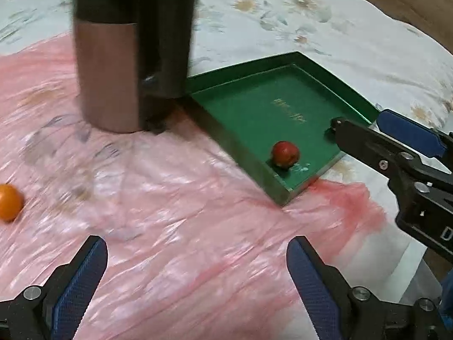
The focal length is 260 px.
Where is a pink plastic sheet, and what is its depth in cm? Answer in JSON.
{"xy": [196, 289], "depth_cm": 20.5}
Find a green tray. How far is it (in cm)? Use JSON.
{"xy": [251, 105], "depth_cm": 38.4}
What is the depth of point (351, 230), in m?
0.24
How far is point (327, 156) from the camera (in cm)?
33.4
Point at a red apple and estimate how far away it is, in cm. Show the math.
Pixel: (283, 153)
Edges: (278, 167), (291, 142)
Size in the image = √((291 − 278)² + (167 − 142)²) = 28 px
Physical size ≈ 3.3 cm
Depth = focal length × physical size ÷ size in the image = 260 × 3.3 ÷ 28 = 30.6 cm
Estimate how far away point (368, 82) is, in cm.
47.7
